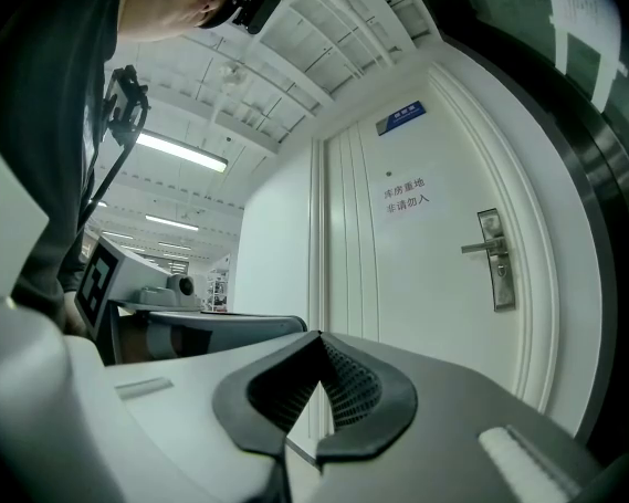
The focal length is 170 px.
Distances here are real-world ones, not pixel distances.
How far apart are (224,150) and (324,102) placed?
1350mm

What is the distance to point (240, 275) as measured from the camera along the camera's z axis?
1.803 m

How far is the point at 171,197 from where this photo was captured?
2.429m

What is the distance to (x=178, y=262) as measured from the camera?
16.072 ft

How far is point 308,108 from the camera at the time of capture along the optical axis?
1303 mm

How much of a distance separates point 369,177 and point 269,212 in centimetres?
99.3

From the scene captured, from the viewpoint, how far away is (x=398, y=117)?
70.1cm

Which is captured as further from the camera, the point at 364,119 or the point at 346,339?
the point at 364,119

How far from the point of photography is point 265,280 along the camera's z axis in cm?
131.1

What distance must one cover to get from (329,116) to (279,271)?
1278 mm

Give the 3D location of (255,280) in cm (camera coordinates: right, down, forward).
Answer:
(-53.0, 25.9, 146.3)

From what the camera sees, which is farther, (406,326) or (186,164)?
(186,164)

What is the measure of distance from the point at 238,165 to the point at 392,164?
2.127 m

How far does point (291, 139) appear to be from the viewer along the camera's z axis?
1.539 meters

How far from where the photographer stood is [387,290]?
641mm

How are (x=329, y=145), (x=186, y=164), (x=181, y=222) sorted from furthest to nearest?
(x=181, y=222) → (x=186, y=164) → (x=329, y=145)

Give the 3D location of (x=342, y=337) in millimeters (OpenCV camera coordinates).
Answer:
(17, 56, 99)

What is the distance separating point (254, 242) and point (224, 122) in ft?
4.112

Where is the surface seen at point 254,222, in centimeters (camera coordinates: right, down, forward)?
(-63.9, -30.7, 172.9)

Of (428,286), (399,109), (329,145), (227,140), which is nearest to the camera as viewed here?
(428,286)

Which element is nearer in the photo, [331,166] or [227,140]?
[331,166]

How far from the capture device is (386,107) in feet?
2.513

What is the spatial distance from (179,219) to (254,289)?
10.212 feet
